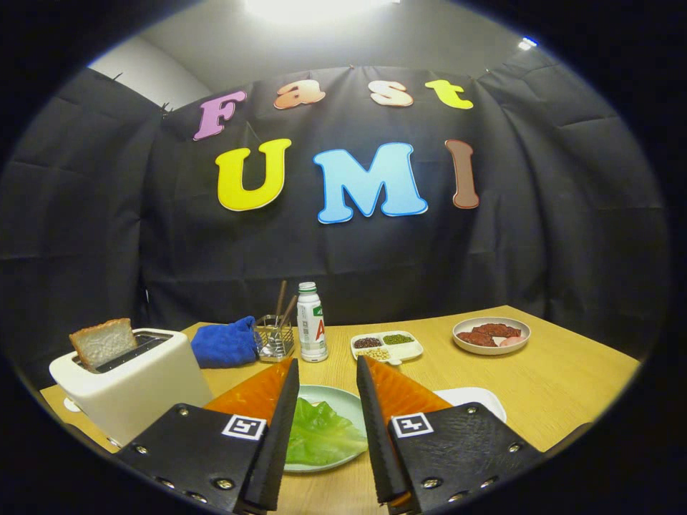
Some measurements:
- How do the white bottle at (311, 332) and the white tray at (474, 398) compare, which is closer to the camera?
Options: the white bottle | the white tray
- the white tray
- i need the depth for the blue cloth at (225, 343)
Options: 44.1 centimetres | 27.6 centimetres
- 44.1 centimetres
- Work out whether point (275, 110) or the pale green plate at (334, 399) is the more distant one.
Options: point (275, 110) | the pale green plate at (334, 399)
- point (275, 110)
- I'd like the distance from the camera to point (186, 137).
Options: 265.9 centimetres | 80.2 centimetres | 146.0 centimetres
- 80.2 centimetres
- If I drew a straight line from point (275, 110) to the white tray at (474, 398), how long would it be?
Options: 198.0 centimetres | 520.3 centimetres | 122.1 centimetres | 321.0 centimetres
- 122.1 centimetres
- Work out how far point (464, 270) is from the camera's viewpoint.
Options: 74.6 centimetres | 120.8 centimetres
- 74.6 centimetres
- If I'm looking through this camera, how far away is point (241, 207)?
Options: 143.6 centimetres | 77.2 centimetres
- 77.2 centimetres
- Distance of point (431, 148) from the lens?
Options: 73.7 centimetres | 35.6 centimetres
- 73.7 centimetres
